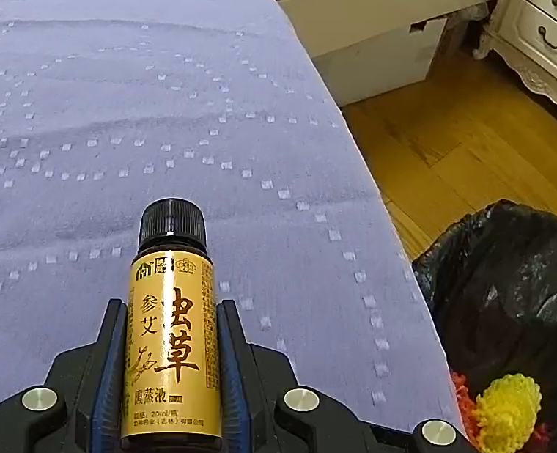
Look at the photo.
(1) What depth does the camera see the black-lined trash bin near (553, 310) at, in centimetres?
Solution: The black-lined trash bin near (553, 310) sits about 29.5 centimetres away.
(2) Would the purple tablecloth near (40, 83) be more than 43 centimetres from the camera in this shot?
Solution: no
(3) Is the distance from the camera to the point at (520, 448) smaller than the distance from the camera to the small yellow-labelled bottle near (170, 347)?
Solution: no
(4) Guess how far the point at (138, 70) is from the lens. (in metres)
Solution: 0.193 metres, roughly.
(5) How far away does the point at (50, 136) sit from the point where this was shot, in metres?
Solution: Maybe 0.160 metres.
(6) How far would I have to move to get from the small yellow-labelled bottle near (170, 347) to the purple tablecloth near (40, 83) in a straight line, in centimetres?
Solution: ~14.9 centimetres
